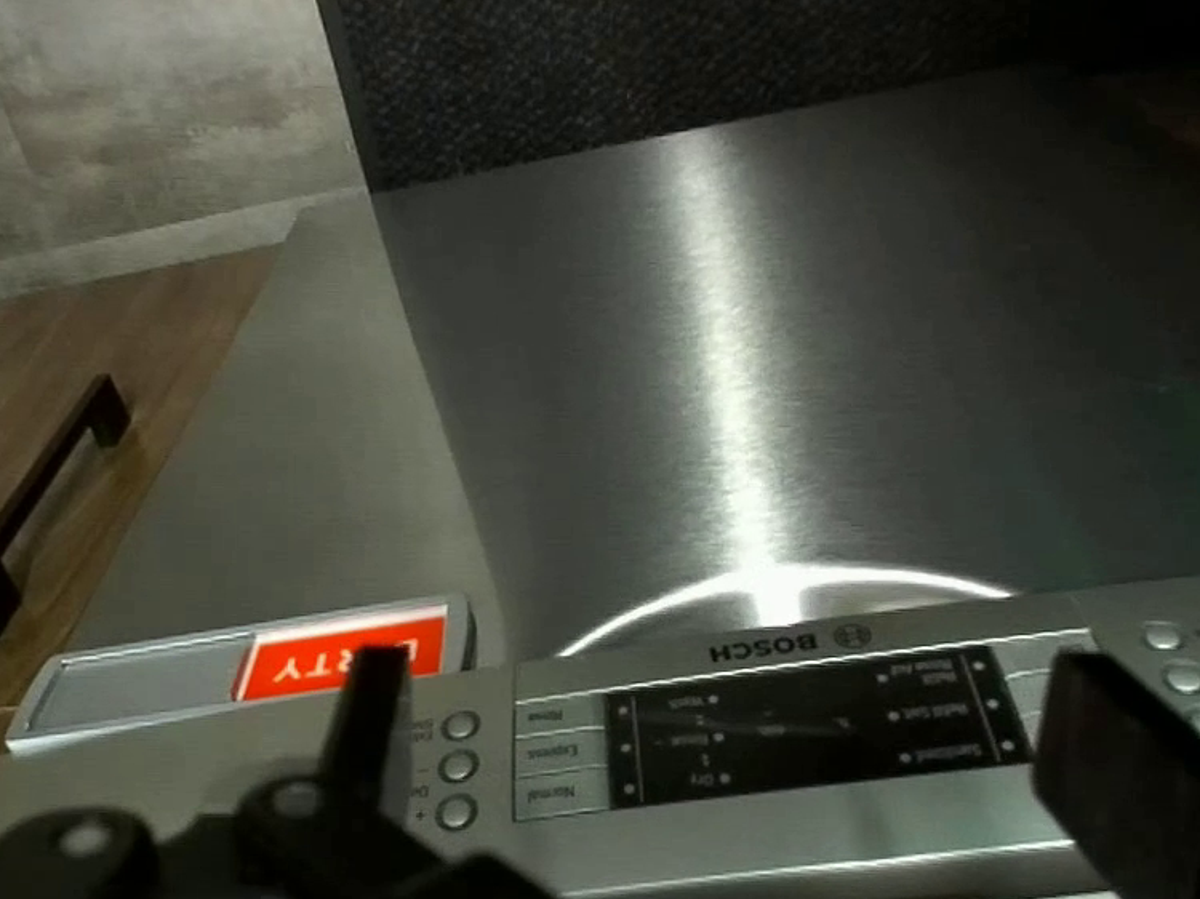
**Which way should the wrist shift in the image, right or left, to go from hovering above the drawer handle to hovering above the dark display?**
right

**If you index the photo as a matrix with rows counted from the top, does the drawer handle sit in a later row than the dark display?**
no

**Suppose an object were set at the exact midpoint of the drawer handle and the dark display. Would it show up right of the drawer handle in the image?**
yes

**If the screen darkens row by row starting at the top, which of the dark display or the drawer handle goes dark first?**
the drawer handle

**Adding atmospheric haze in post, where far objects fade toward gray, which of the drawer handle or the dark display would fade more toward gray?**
the drawer handle

